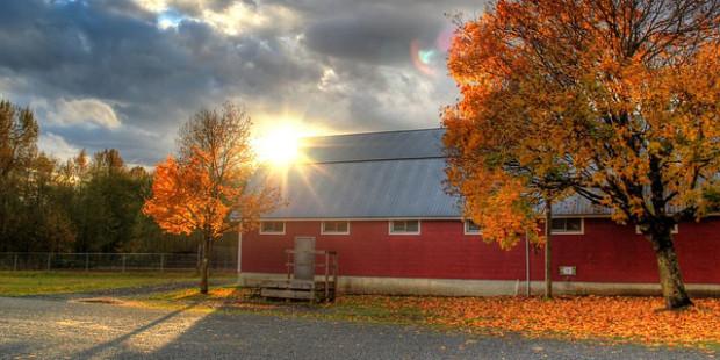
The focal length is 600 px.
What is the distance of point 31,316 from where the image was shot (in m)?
15.5

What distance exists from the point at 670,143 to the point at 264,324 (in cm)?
1095

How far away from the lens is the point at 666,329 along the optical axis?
13648mm

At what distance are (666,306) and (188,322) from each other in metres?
13.1

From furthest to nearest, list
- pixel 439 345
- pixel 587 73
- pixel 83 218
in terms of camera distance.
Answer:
pixel 83 218
pixel 587 73
pixel 439 345

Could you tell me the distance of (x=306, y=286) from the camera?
21.3 metres

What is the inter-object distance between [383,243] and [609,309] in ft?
32.9

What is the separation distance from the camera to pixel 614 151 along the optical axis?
1543 centimetres

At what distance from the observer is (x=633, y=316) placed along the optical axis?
16.1 meters

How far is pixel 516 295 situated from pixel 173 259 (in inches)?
1072

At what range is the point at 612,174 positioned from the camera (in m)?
16.1

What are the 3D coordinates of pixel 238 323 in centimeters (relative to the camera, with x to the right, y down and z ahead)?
(-299, 354, 1475)

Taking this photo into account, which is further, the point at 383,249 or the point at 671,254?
the point at 383,249

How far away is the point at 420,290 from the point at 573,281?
5919 millimetres

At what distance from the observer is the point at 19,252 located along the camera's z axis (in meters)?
42.5

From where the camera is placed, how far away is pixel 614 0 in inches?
639

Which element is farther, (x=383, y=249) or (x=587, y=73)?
(x=383, y=249)

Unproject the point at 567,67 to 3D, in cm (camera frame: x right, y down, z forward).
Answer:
(564, -305, 1627)

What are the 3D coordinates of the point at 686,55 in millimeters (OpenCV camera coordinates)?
(8569, -3272, 15672)

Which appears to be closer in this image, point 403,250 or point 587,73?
point 587,73

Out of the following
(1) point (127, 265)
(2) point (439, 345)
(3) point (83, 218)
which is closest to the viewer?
(2) point (439, 345)

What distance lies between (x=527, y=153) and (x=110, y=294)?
1802cm

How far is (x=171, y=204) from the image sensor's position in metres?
23.0
